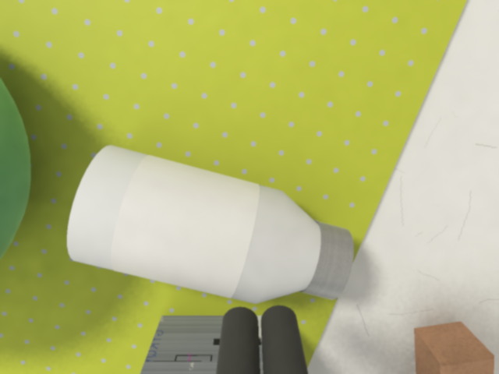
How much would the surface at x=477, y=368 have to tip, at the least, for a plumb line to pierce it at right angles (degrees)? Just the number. 0
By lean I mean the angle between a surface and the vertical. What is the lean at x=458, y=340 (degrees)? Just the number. 0
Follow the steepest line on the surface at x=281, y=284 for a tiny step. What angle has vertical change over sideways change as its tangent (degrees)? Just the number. 31
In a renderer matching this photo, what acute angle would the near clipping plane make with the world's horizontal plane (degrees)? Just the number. 15
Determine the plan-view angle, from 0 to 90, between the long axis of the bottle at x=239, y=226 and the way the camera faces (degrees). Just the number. 70
